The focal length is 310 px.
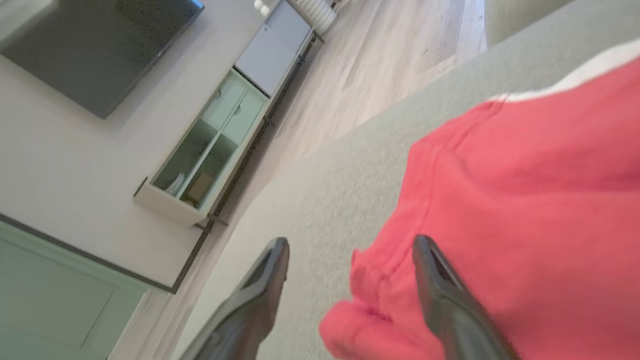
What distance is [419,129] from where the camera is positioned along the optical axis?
246 millimetres

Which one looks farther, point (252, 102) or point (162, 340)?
point (252, 102)

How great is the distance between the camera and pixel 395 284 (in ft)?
0.34

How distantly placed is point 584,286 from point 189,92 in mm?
2608

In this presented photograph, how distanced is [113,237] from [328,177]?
1990mm

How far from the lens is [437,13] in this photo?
136.4 centimetres

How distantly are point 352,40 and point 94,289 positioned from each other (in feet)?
7.79

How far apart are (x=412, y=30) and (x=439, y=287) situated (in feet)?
5.31

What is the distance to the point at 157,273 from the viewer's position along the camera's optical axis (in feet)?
6.33

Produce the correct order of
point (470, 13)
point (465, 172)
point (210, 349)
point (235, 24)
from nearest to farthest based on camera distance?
point (210, 349)
point (465, 172)
point (470, 13)
point (235, 24)

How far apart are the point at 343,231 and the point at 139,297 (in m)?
2.48

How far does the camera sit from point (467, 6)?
1182 mm

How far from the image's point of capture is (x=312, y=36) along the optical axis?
2.85m

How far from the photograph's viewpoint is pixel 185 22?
7.919ft

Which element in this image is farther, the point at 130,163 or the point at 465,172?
the point at 130,163

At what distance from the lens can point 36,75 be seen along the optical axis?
179.3cm

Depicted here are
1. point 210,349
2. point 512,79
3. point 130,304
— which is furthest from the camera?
point 130,304

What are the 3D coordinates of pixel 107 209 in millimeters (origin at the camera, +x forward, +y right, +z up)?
(1885, -1248, -175)

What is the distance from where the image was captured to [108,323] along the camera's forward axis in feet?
6.70

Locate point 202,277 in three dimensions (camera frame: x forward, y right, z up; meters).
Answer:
(1.756, -0.672, -0.555)

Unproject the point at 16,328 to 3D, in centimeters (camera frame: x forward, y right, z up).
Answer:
(176.2, -178.2, -86.1)

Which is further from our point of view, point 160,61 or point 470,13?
point 160,61

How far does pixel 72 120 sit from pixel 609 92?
238.1 cm
